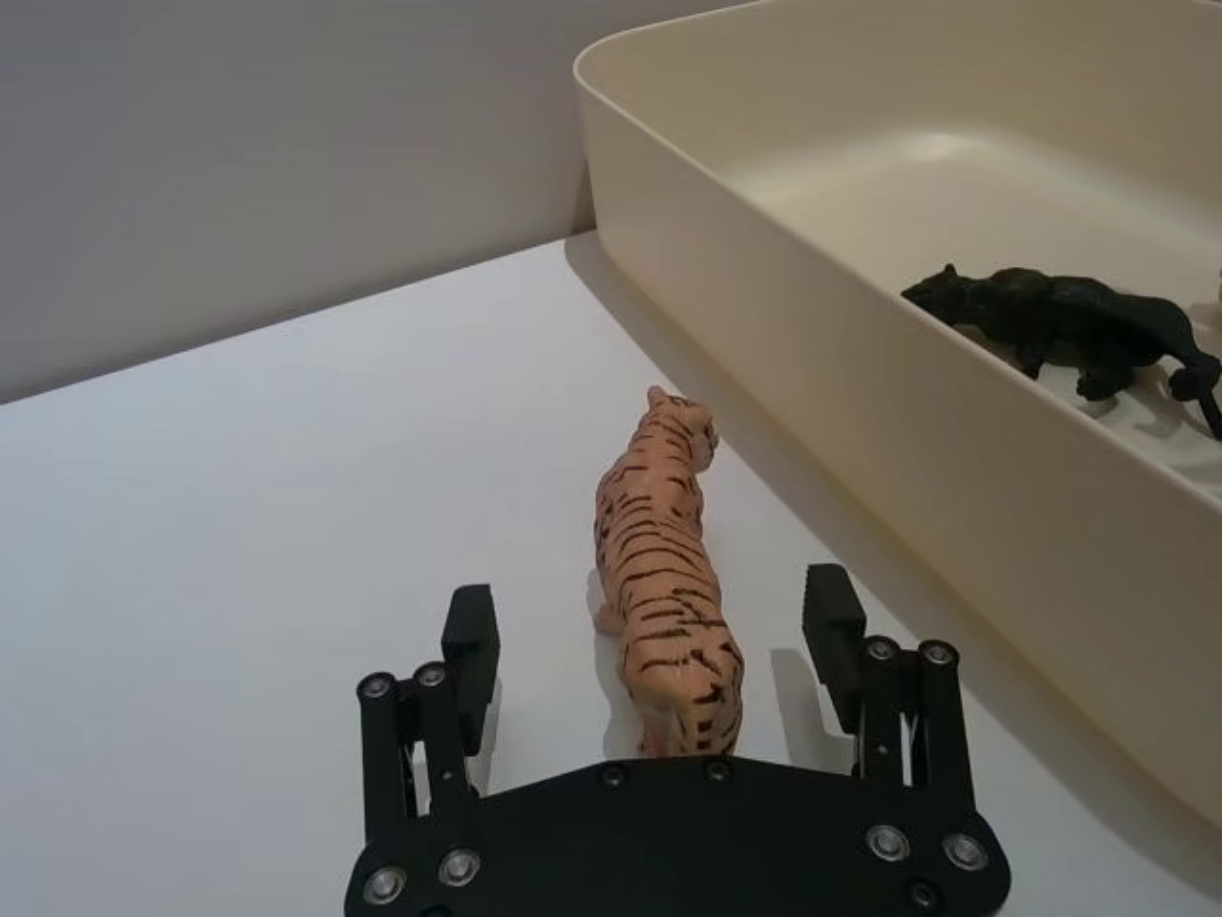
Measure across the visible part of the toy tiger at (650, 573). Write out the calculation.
Real span ≈ 2.4 cm
Endpoints: (597, 580), (713, 567)
Apparent span = √((713 − 597)² + (580 − 567)²) = 117 px
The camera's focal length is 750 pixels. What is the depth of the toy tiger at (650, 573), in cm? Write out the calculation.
Depth = focal length × real span / apparent span = 750 × 2.4 / 117 = 15.4 cm
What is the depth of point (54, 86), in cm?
21.9
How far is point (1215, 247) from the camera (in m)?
0.31
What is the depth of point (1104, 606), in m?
0.15
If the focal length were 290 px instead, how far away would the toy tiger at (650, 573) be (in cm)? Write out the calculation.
Depth = focal length × real span / apparent span = 290 × 2.4 / 117 = 5.9 cm
